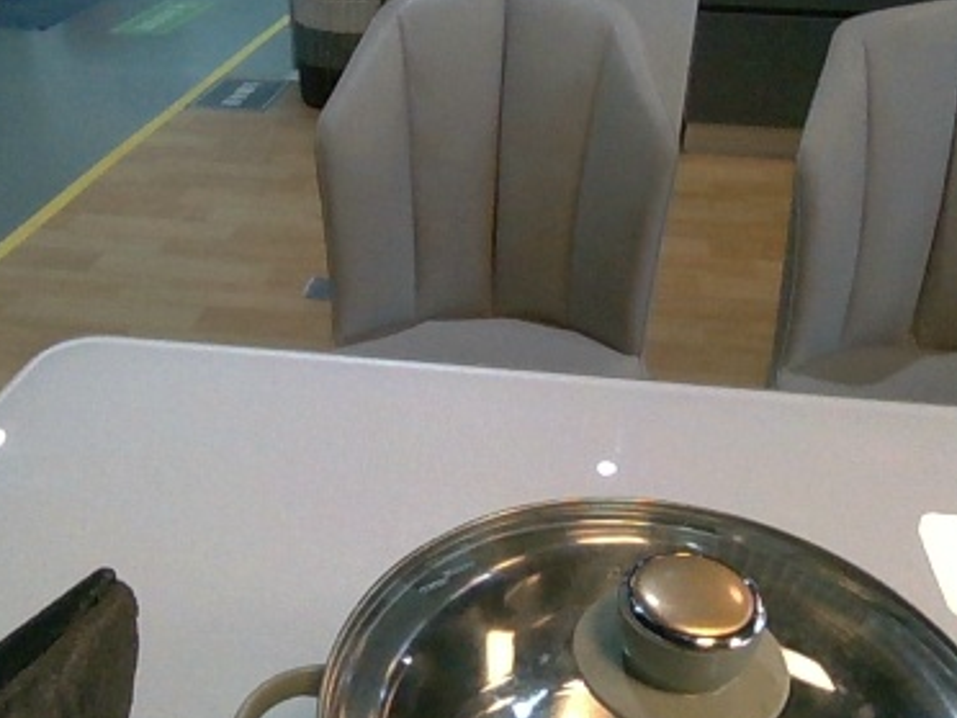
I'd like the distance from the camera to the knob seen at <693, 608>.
322 millimeters
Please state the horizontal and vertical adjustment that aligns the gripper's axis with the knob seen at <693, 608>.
65 millimeters to the right, then 150 millimeters down
